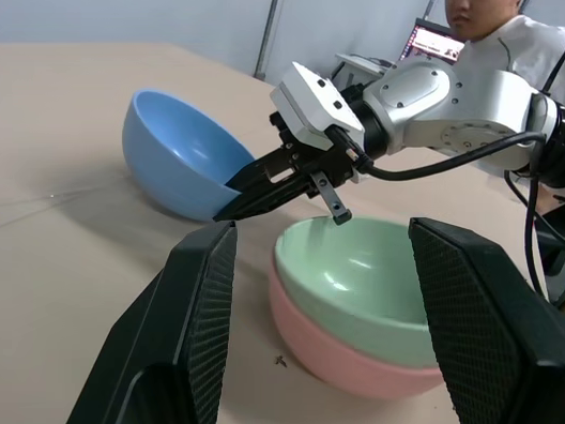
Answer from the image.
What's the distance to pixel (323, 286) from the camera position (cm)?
The depth is 29.4 cm.
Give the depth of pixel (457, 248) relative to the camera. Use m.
0.077 m from the camera.
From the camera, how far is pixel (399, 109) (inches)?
About 11.4 in from the camera.
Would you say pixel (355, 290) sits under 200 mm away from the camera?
nope
